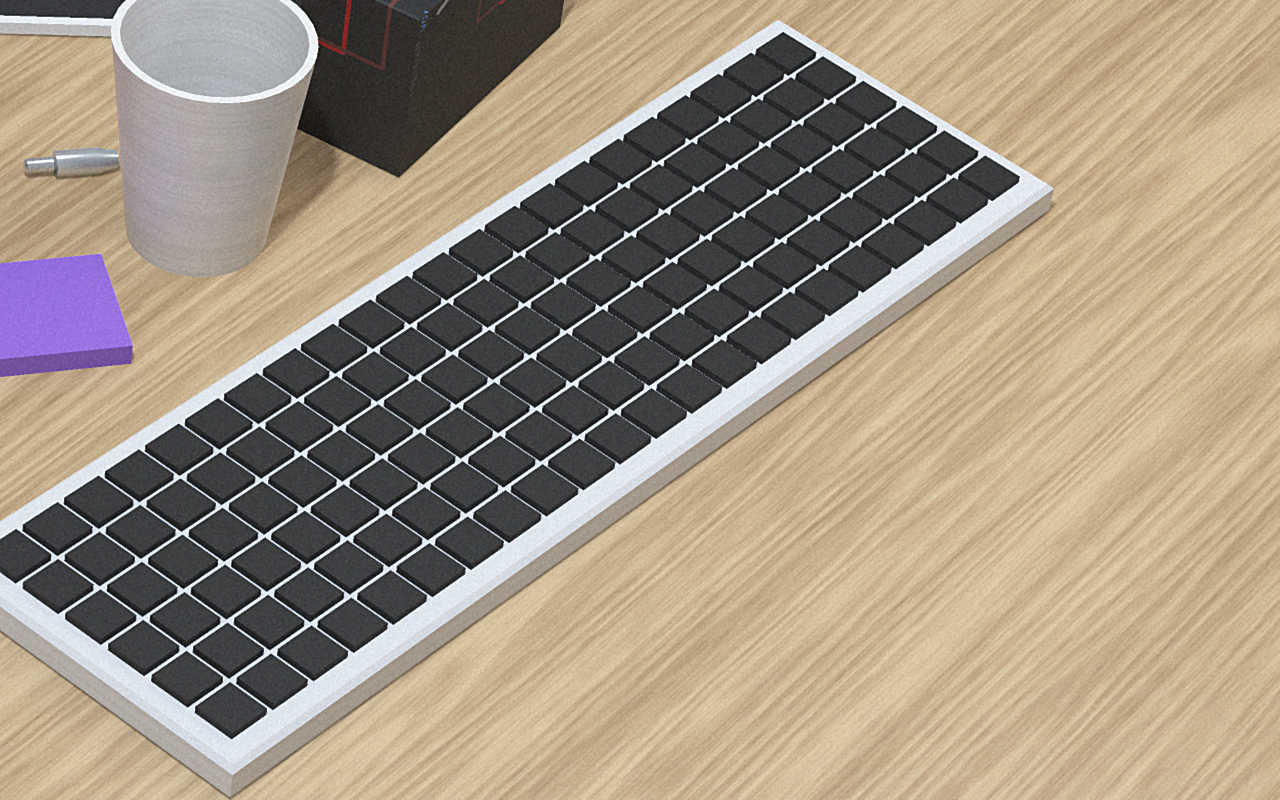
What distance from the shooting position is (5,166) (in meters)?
1.908

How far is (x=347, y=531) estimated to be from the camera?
176.6 cm

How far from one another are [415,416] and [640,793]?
0.170 meters

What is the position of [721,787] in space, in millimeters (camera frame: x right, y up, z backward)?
(26, -124, -1724)

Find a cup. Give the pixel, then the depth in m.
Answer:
[207,124], 1.820 m

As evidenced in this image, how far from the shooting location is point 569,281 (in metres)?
1.876

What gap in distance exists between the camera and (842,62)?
1.993 metres

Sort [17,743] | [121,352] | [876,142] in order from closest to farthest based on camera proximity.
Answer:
[17,743], [121,352], [876,142]

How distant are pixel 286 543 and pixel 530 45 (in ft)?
0.988

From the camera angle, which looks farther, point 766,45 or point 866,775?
point 766,45

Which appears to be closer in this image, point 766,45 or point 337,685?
point 337,685

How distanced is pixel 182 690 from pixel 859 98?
1.331 feet

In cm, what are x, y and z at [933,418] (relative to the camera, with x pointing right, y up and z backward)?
(10.2, -0.6, -187.1)

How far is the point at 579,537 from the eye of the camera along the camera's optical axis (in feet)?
5.882

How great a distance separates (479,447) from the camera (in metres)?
1.809

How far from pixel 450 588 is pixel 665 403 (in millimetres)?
120

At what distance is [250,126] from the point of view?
182.6 cm

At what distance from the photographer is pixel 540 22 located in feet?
6.523
